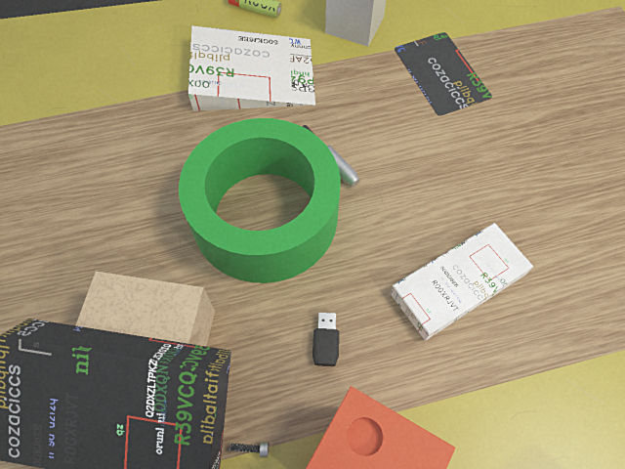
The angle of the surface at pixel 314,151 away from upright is 90 deg.
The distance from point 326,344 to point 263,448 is 0.08 meters.
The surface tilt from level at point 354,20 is 90 deg.
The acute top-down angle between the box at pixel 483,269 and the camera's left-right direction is 32 deg.
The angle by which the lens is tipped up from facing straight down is 27 deg.
